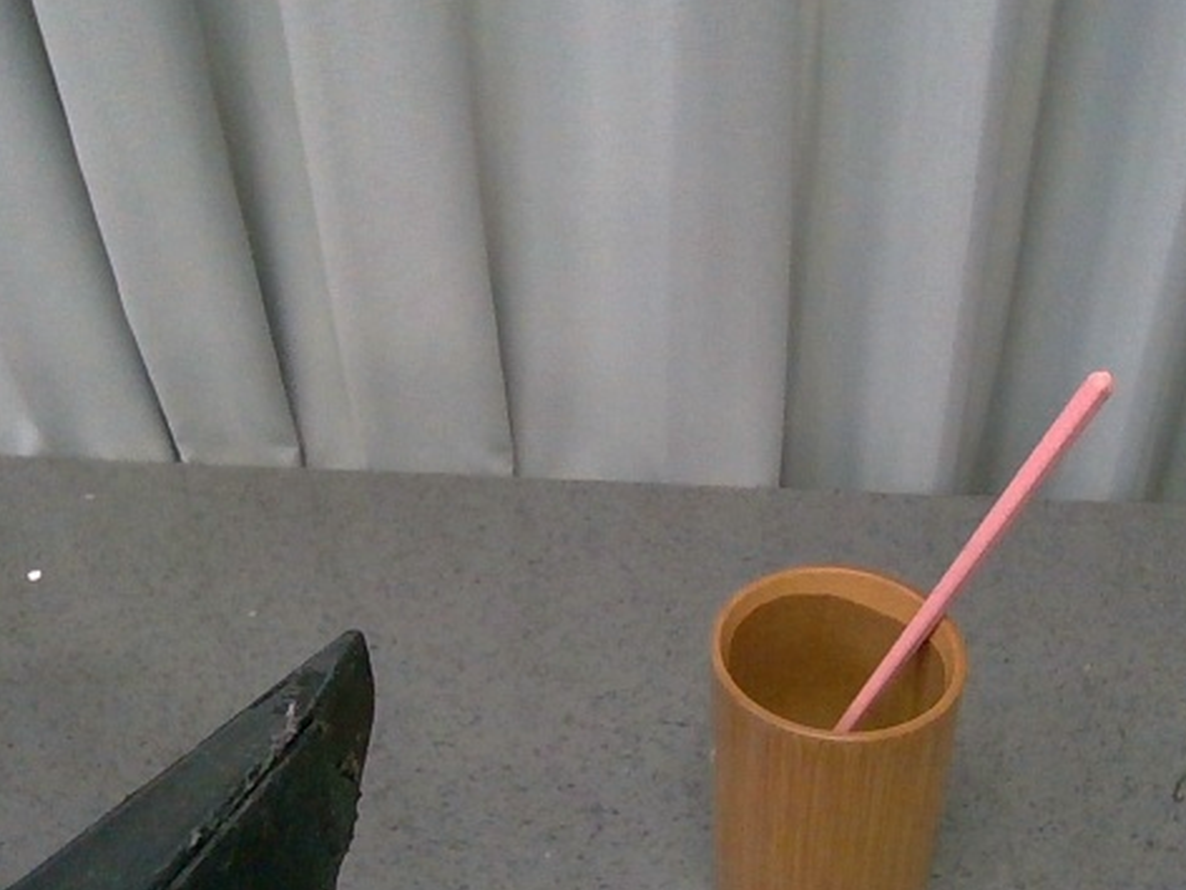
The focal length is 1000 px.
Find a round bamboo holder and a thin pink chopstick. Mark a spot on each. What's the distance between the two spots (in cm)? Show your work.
Round bamboo holder: at (835, 828), depth ~ 31.3 cm
Thin pink chopstick: at (986, 536), depth ~ 31.1 cm
Offset across the image ~ 10.3 cm
Depth offset = 31.3 - 31.1 = 0.2 cm
Total distance = sqrt(offset across the image**2 + depth offset**2) = sqrt(10.3**2 + 0.2**2) = 10.3 cm
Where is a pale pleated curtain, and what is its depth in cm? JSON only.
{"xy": [629, 121], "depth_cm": 53.3}
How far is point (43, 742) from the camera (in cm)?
45.7
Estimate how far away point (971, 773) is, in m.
0.441
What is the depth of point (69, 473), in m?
0.645
